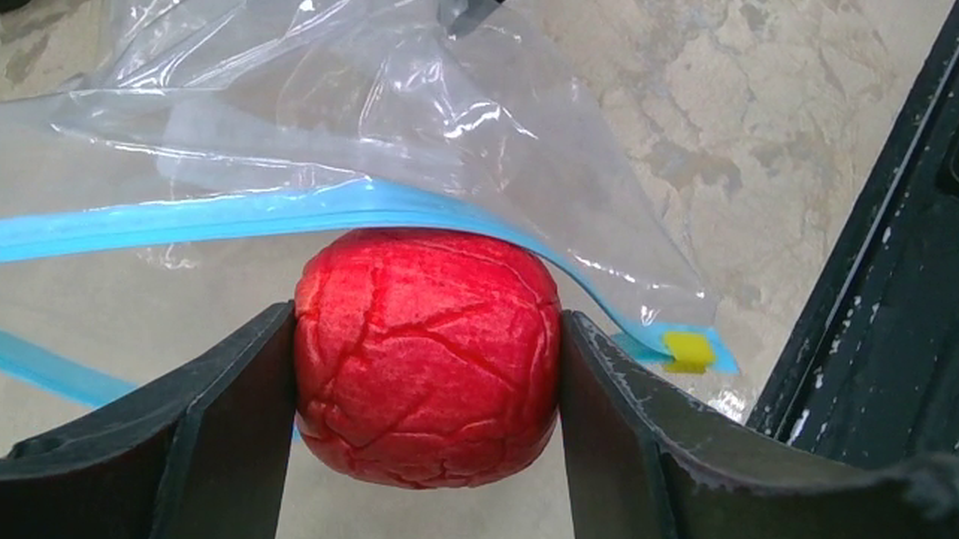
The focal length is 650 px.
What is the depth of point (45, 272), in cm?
26.7
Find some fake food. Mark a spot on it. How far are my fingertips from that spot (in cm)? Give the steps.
Where the fingertips would meet: at (432, 321), depth ≈ 14.8 cm
Fake food: at (427, 359), depth ≈ 12.3 cm
Ahead = object depth - fingertip depth = 12.3 - 14.8 = -2.5 cm
Right of the fingertips ≈ 0.0 cm
Down from the fingertips ≈ 0.3 cm
Straight-line distance = √(ahead² + right² + down²) = √((-2.5)² + 0.0² + 0.3²) = 2.5 cm
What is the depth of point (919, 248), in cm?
30.5
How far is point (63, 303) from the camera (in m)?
0.26
